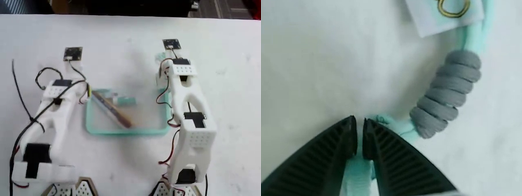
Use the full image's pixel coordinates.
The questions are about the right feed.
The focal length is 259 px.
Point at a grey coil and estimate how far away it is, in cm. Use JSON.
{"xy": [447, 93], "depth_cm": 11.8}
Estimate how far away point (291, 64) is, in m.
0.128
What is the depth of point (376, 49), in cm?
12.4
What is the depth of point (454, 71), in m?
0.118
